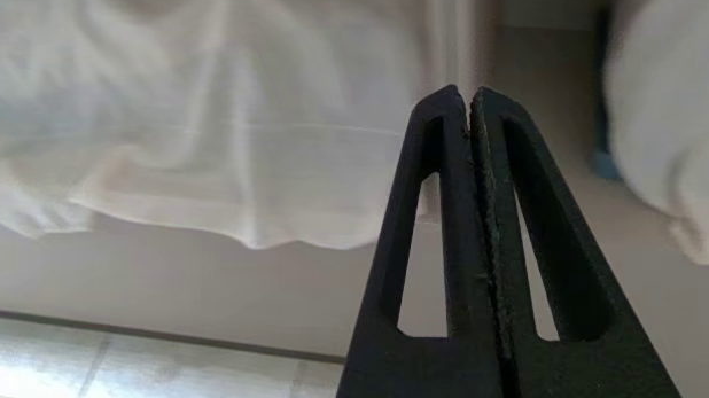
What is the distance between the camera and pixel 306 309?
1026mm

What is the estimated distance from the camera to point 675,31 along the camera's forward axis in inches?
25.34

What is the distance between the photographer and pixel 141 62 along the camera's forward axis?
830mm

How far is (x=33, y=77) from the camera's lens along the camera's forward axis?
2.921 ft

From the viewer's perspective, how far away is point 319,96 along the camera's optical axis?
2.605 feet

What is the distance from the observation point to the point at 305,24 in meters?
0.762

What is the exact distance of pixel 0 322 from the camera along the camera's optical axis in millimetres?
1284

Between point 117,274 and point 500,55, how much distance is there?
0.595 metres

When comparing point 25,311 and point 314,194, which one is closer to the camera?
point 314,194

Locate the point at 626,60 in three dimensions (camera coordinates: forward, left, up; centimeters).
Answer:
(68.7, -25.8, 13.2)

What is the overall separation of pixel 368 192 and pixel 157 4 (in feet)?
0.981

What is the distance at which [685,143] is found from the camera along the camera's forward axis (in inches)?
28.60

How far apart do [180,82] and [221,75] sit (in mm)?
56

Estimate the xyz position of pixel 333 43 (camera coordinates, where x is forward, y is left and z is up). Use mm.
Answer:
(768, 22, 161)

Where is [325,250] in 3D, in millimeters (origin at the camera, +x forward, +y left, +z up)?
(893, 34, -59)

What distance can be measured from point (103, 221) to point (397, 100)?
410 mm

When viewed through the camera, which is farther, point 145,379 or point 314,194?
point 145,379

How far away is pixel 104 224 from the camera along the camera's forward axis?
0.954 m

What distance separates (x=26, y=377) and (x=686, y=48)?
1.074m

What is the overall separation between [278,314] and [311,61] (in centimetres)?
41.6

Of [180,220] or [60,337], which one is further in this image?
[60,337]
